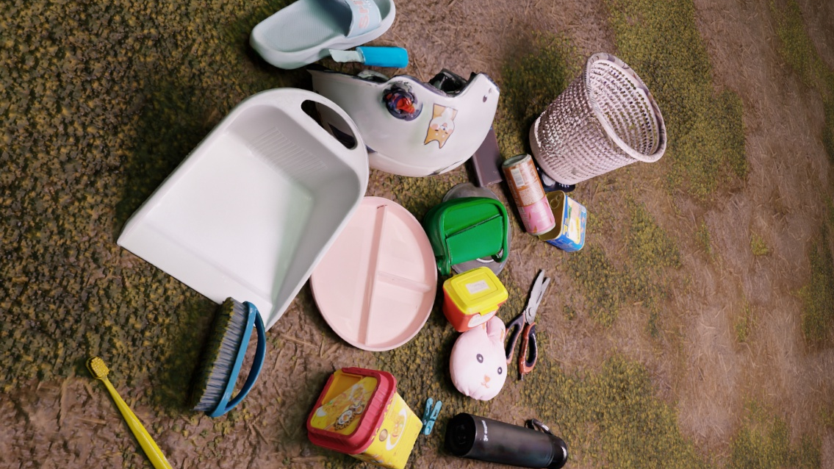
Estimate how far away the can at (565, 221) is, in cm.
132.6
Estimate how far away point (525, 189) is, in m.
1.22
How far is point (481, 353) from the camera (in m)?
1.10
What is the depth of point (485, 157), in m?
1.21
